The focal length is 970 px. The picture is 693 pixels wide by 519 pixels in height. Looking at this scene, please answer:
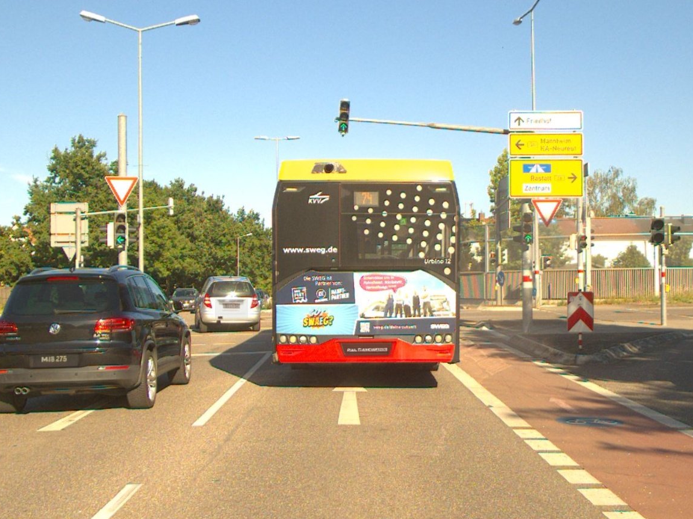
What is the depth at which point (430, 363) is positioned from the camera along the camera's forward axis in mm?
13320

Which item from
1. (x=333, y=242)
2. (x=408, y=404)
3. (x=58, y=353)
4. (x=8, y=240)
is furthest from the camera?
(x=8, y=240)

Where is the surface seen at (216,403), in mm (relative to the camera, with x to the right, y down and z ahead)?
(-1587, 1673, 11915)

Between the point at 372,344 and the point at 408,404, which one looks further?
the point at 372,344

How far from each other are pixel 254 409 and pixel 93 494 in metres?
4.36

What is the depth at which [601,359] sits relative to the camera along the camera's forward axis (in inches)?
709

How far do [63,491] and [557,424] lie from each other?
5.30 meters

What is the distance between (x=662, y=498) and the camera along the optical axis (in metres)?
6.82

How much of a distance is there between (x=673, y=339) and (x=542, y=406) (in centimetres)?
1248

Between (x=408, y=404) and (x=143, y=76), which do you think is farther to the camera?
(x=143, y=76)

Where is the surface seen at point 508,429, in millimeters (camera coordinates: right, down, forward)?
(1658, 1660, 9873)

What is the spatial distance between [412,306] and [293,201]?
2.03m

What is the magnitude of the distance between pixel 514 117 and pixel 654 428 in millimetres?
17012

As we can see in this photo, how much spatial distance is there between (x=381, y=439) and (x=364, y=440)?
6.2 inches

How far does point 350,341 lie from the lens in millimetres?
12752

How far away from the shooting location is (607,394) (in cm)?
1295

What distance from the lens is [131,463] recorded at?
27.0ft

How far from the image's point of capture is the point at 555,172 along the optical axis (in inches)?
1022

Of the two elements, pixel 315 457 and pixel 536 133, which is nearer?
pixel 315 457

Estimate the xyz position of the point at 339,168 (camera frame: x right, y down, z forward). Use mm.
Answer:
(-91, -1155, 12871)

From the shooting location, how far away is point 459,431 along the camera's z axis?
974 cm

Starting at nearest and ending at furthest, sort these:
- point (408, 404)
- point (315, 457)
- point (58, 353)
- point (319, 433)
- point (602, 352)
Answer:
point (315, 457)
point (319, 433)
point (58, 353)
point (408, 404)
point (602, 352)

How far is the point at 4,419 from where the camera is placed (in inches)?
442
